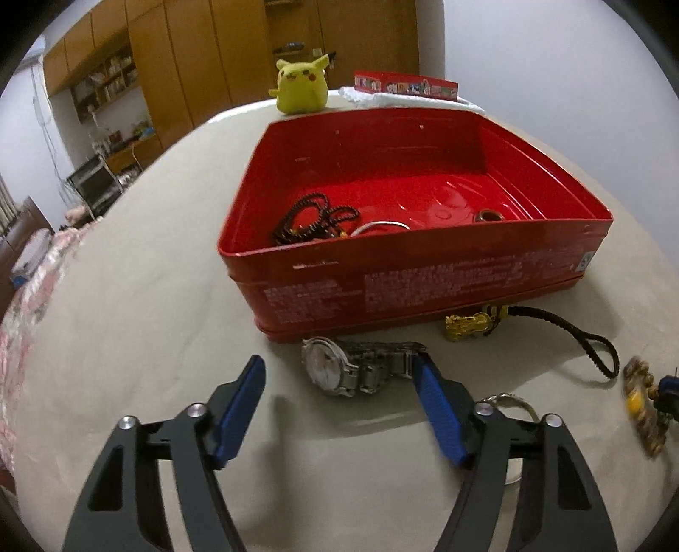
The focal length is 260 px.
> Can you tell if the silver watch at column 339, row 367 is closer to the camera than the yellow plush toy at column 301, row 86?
yes
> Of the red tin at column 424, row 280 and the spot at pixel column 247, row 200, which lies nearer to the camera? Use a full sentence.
Measured from the camera, the closer of the red tin at column 424, row 280 and the spot at pixel column 247, row 200 is the red tin at column 424, row 280.
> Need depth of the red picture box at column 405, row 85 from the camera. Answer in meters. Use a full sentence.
From the lens, the red picture box at column 405, row 85 is about 0.495 m away.
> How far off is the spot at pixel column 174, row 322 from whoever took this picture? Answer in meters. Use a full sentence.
In this image, the depth of the spot at pixel column 174, row 322 is roughly 0.159 m.
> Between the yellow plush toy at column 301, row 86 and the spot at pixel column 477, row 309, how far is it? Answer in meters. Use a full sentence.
Measured point to point, the spot at pixel column 477, row 309 and the yellow plush toy at column 301, row 86 are 0.591 m apart.
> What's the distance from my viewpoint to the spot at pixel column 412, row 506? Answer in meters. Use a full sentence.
The spot at pixel column 412, row 506 lies at roughly 0.081 m from the camera.
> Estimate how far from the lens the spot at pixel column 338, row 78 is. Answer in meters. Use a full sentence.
Looking through the camera, the spot at pixel column 338, row 78 is about 1.895 m away.
